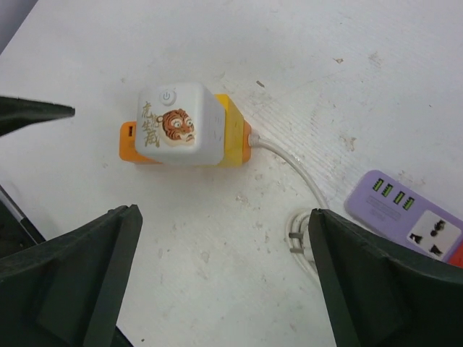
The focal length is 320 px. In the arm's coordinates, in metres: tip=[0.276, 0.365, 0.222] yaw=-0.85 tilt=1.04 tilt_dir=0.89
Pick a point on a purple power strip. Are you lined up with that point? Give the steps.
Purple power strip: pixel (396, 212)
Where the gripper would land if lowered vertically: (279, 214)
Offset right in the picture ≈ 0.113 m
Offset up in the picture ≈ 0.000 m
Picture right, in the arm's axes = (cos(yaw), sin(yaw)) = (cos(-0.85), sin(-0.85)) = (0.660, -0.751)
Picture up, in the arm's axes = (-sin(yaw), cos(yaw)) = (0.751, 0.660)
Move = offset right × picture right + offset up × picture up = 0.113 × (0.660, -0.751) + 0.000 × (0.751, 0.660) = (0.075, -0.085) m
Target = tip + move = (0.276, 0.365) + (0.075, -0.085) = (0.351, 0.280) m
Length of the move = √(0.075² + (-0.085)²) = 0.113 m
Lined up (within 0.02 m)? 0.113 ≥ 0.02, so no
